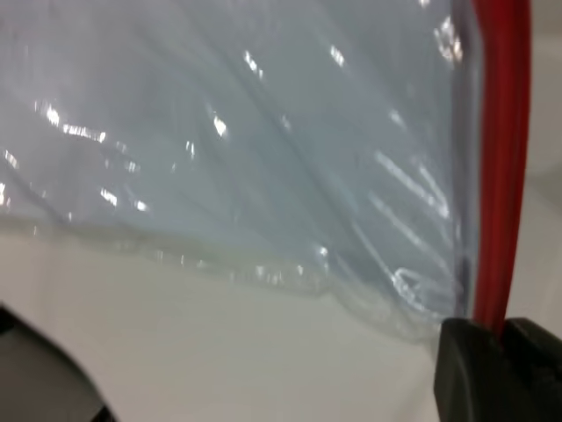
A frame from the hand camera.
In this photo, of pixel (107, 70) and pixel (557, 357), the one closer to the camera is pixel (557, 357).
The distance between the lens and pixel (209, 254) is 19.9 cm.
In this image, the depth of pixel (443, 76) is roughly 15.7 cm.
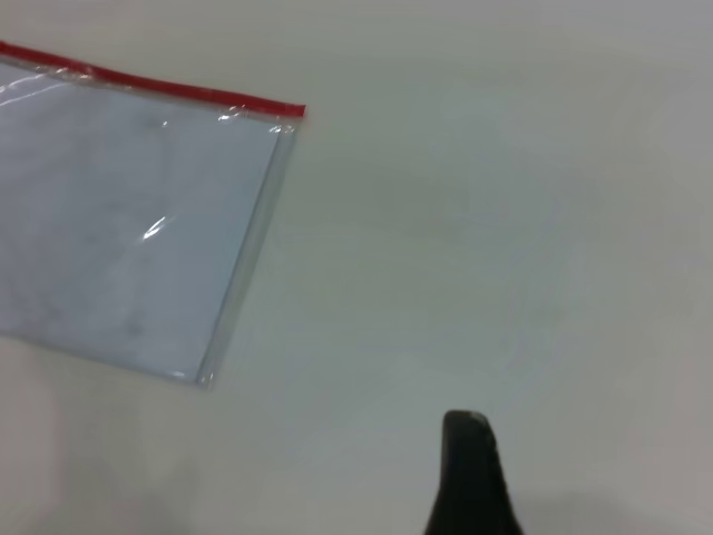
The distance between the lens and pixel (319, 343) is 49.9 cm.
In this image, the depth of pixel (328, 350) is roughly 49.6 cm.
